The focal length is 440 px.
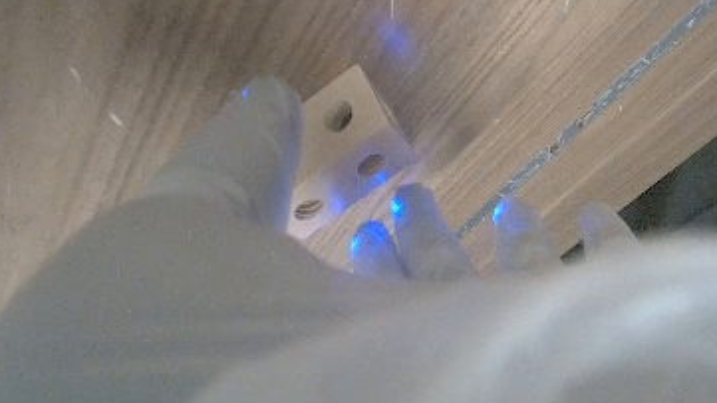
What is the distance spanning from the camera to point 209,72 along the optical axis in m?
0.156

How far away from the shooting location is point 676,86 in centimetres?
29.3

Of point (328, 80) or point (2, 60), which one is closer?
point (2, 60)

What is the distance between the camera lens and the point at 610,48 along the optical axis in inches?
8.96

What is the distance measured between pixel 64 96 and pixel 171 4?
0.133 feet

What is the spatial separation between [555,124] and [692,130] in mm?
222

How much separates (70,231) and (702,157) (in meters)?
0.539

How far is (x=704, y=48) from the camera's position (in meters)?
0.266

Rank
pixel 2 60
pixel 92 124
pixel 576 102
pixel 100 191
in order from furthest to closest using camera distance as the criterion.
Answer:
pixel 576 102 → pixel 100 191 → pixel 92 124 → pixel 2 60

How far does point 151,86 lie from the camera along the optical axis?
0.153 meters

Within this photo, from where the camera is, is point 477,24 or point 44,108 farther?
point 477,24

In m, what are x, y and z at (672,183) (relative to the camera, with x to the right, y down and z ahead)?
(0.354, -0.020, 0.445)

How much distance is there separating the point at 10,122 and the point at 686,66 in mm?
353

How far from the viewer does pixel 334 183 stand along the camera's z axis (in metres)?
0.149

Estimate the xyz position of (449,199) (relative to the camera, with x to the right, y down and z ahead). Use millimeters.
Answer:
(62, -1, 286)

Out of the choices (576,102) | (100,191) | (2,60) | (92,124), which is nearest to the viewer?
(2,60)

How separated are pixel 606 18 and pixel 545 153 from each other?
100 millimetres

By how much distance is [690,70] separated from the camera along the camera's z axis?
0.283 metres

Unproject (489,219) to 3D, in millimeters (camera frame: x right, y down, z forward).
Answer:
(105, 13, 338)

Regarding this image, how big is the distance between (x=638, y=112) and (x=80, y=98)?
0.324m

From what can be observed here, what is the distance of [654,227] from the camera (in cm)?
45.3

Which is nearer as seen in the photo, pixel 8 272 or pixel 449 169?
pixel 8 272

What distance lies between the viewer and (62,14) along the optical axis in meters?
0.130
